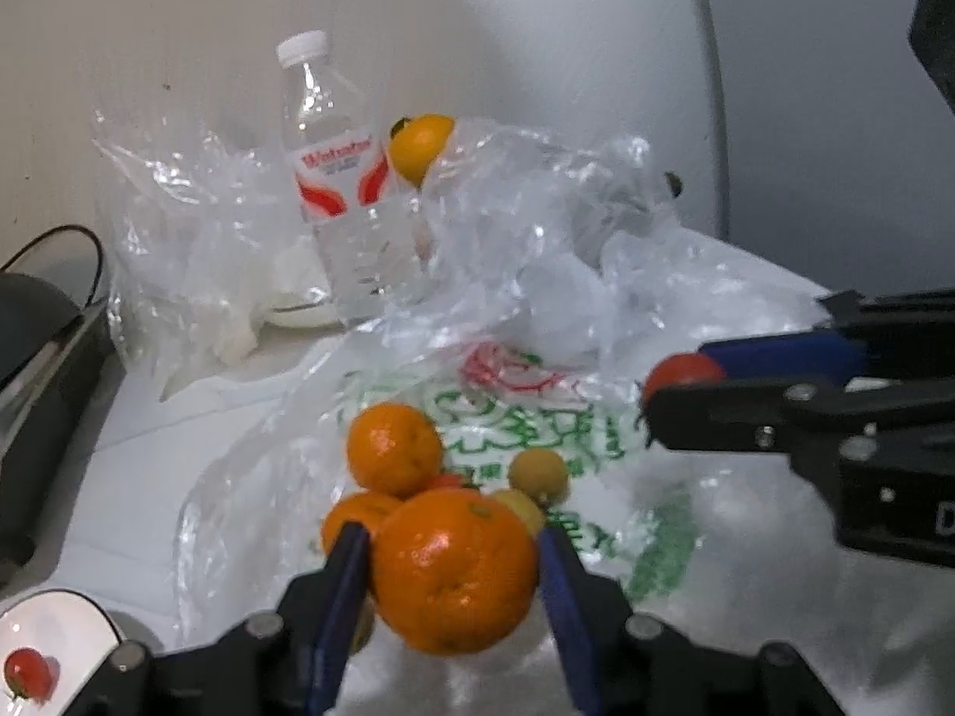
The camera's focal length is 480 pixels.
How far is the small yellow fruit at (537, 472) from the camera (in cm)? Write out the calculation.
Physical size ≈ 2.7 cm
Edges: (515, 457), (567, 492)
Apparent size = sqrt((567 - 515)^2 + (492 - 457)^2) = 63 px
Depth = focal length * physical size / apparent size = 480 * 2.7 / 63 = 20.6 cm
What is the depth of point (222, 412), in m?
0.327
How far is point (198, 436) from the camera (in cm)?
30.8
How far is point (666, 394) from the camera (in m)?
0.118
